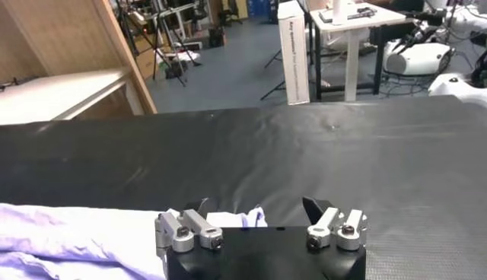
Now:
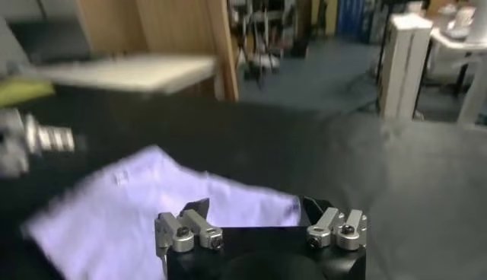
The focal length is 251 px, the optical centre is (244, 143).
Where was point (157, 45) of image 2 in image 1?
[55, 65]
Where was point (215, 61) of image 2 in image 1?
[122, 72]
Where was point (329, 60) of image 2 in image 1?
[246, 45]
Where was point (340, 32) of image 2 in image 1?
[252, 14]
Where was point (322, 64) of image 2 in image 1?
[240, 49]
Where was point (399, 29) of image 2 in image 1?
[280, 18]
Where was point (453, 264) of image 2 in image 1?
[281, 216]
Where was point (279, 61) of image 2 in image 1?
[199, 52]
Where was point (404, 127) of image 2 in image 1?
[272, 114]
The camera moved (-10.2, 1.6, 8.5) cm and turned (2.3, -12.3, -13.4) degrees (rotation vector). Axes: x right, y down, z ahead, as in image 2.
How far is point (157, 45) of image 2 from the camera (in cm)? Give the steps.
Match in image 1: (55, 65)
Lens distortion: small
Corrected for the turn = (55, 65) rotated by (-2.3, 12.3, 13.4) degrees = (148, 54)
Disparity in x = 148 - 157 = -9 px, too small to triangulate
Depth by eye ≈ 172.1 cm
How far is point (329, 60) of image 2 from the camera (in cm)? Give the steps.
Match in image 1: (246, 45)
Lens distortion: small
Corrected for the turn = (246, 45) rotated by (-2.3, 12.3, 13.4) degrees = (322, 63)
Disparity in x = 322 - 329 = -7 px, too small to triangulate
Depth by eye ≈ 444.9 cm
